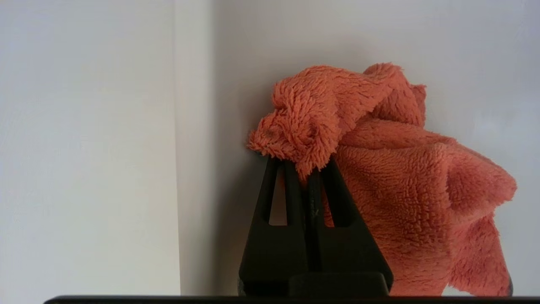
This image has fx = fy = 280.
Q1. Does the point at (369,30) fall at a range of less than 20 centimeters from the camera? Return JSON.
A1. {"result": true}

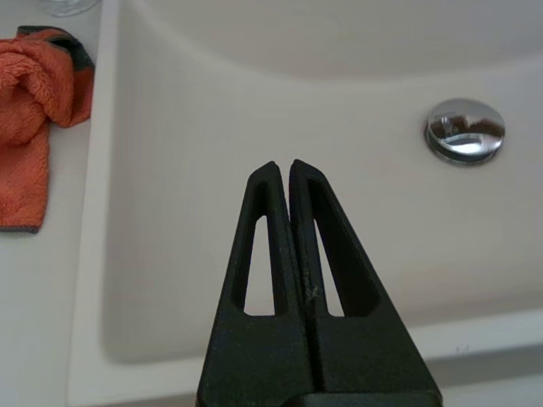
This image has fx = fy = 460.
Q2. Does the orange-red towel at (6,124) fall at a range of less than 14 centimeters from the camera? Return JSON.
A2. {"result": false}

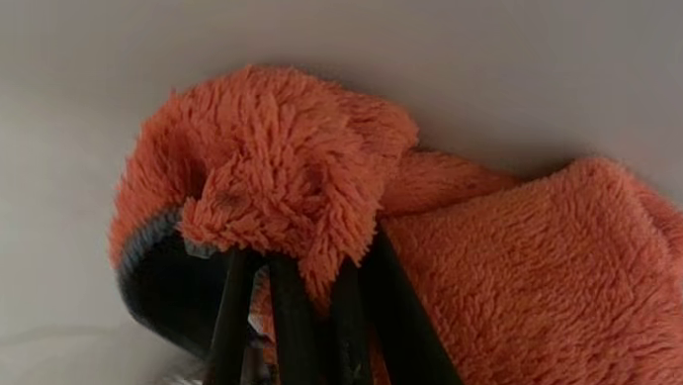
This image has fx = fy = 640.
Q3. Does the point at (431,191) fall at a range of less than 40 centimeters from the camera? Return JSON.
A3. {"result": true}

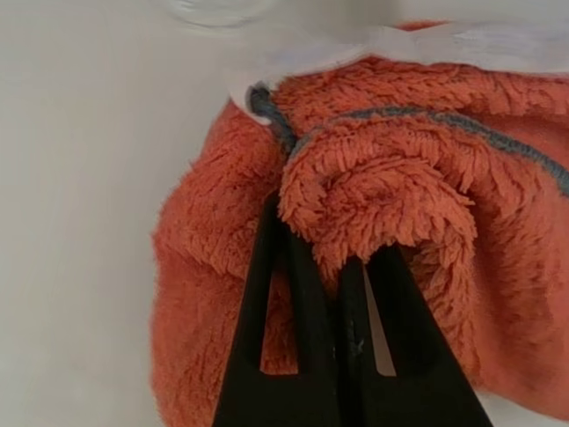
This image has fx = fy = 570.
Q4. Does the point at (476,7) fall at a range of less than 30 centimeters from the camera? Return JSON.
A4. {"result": true}

